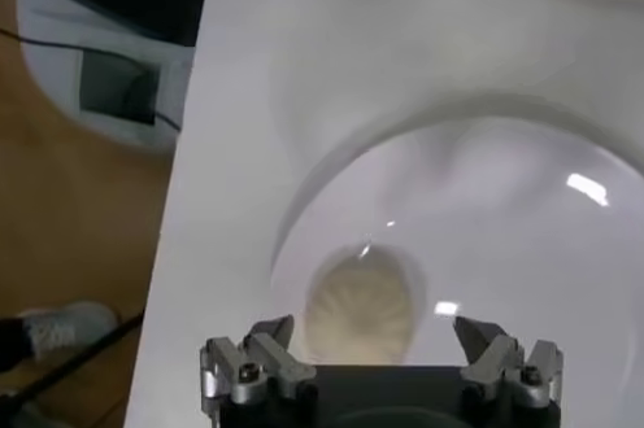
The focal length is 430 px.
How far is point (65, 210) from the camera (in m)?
1.137
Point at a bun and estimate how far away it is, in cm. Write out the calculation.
Pixel: (364, 302)
Endpoints: (305, 304), (412, 304)
Size in pixels = 412 − 305 = 107 px
Actual size ≈ 7.4 cm
Depth = focal length × actual size ÷ size in pixels = 430 × 7.4 ÷ 107 = 29.7 cm
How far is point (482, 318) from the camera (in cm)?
31.9
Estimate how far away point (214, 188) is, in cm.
33.2
